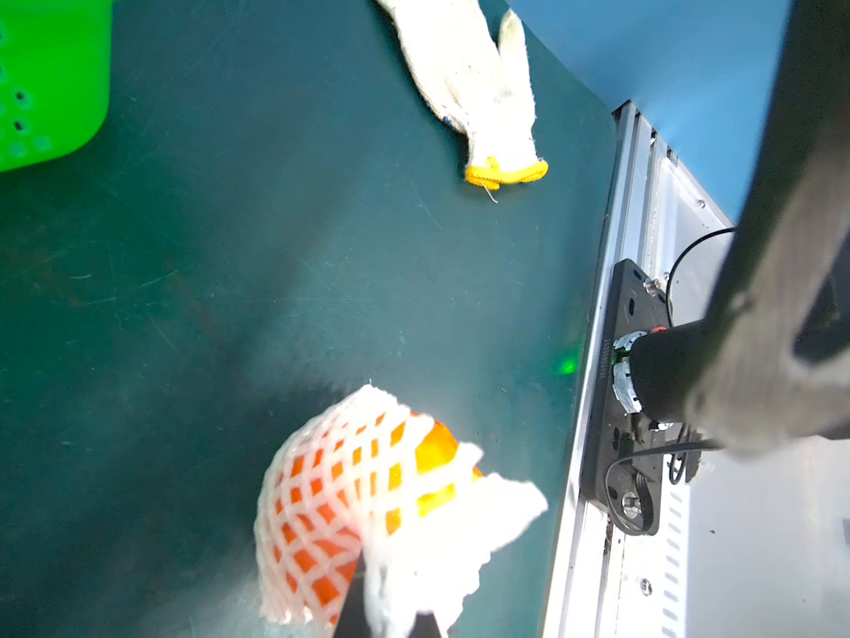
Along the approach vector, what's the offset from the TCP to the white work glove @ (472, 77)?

Approximately 234 millimetres.

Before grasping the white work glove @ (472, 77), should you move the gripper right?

yep

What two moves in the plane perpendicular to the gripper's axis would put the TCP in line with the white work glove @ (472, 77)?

59 millimetres to the right and 128 millimetres up.

